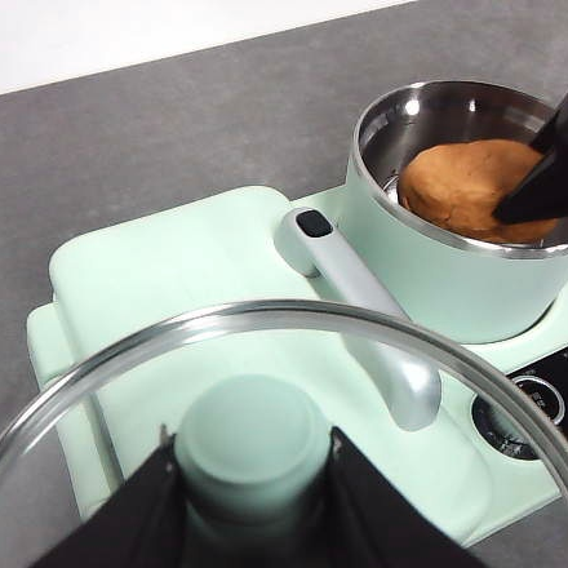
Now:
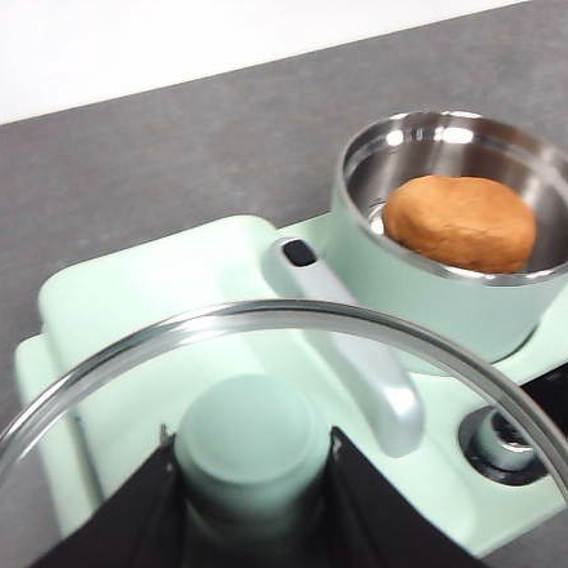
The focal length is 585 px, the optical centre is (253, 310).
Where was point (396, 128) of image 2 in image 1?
[413, 98]
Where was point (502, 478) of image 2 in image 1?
[519, 452]
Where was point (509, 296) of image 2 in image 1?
[527, 270]
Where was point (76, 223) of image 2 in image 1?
[86, 194]
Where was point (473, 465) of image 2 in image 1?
[488, 441]
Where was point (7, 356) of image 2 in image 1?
[17, 325]
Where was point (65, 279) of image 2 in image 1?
[75, 248]
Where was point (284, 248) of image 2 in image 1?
[298, 218]
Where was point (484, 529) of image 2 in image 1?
[497, 507]
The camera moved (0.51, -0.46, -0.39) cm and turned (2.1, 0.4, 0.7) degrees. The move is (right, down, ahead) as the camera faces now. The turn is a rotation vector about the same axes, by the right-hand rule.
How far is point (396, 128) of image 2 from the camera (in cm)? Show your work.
In image 1: (413, 98)
Lens distortion: small
Corrected for the turn = (413, 98) rotated by (-2.1, -0.4, -0.7) degrees = (404, 120)
Disparity in x = 404 − 396 = 8 px, too small to triangulate
Depth ≈ 39.0 cm
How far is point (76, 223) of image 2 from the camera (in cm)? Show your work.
In image 1: (86, 194)
Lens distortion: small
Corrected for the turn = (86, 194) rotated by (-2.1, -0.4, -0.7) degrees = (81, 218)
Disparity in x = 81 − 76 = 5 px, too small to triangulate
Depth ≈ 52.7 cm
